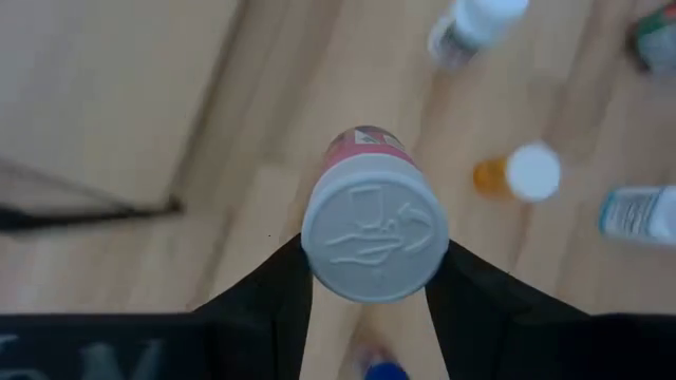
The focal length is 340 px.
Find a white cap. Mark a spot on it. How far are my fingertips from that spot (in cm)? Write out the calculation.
Where the fingertips would meet: pixel (371, 253), depth ≈ 11.0 cm
White cap: pixel (533, 165), depth ≈ 27.6 cm
Ahead = object depth - fingertip depth = 27.6 - 11.0 = 16.6 cm
Right of the fingertips ≈ 14.7 cm
Down from the fingertips ≈ -4.2 cm
Distance = √(ahead² + right² + down²) = √(16.6² + 14.7² + (-4.2)²) = 22.6 cm
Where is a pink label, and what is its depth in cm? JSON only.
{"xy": [367, 138], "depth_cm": 11.0}
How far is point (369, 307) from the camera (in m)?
0.326
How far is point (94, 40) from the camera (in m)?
0.263
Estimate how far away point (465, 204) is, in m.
0.338
